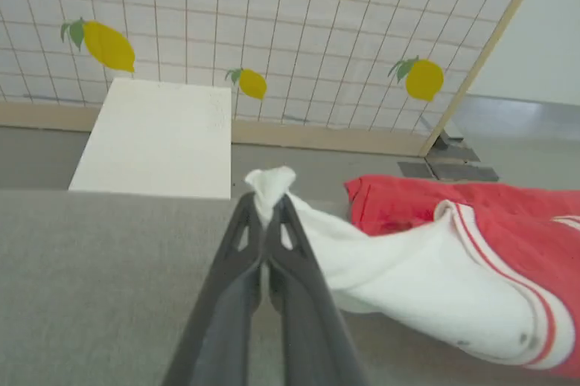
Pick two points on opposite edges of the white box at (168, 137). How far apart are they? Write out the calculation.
Physical span: about 22.4 cm
Edges: (91, 133), (230, 141)
Span in the image = sqrt((230 - 91)^2 + (141 - 133)^2) = 139 px
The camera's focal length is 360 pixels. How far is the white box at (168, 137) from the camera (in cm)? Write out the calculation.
Distance = focal length * physical span / span in the image = 360 * 22.4 / 139 = 58.0 cm
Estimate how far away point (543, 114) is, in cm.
111.6
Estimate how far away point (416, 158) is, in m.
0.878
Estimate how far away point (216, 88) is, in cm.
70.7
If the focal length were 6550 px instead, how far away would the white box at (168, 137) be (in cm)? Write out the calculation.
Distance = focal length * physical span / span in the image = 6550 * 22.4 / 139 = 1055.5 cm
